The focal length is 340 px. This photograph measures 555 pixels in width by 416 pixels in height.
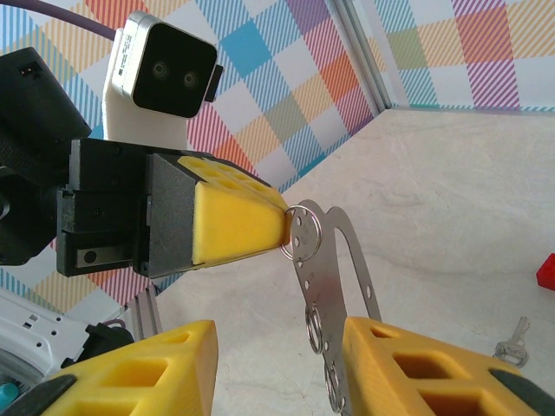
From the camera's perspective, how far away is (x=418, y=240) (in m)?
0.477

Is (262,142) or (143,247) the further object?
(262,142)

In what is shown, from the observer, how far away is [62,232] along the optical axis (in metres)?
0.157

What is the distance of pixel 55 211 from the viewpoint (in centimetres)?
23.1

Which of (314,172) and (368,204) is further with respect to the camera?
(314,172)

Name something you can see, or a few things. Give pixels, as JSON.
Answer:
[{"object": "keyring", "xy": [311, 269]}]

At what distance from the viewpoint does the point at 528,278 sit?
35.8 centimetres

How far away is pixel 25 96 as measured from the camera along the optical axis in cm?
19.2

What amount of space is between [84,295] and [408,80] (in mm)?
862

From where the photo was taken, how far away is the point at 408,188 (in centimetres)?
57.2

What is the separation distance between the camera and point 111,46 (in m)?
0.619

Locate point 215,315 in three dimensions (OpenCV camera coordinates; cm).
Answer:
(-9.9, 18.1, 58.2)

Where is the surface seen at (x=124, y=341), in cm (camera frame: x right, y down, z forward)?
(-20.1, 17.8, 45.5)

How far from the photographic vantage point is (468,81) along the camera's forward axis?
65.0 centimetres

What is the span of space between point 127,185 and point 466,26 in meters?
0.660

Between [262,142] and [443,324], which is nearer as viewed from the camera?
[443,324]

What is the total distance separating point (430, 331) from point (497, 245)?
13.7cm

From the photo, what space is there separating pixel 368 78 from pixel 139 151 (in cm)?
80.2
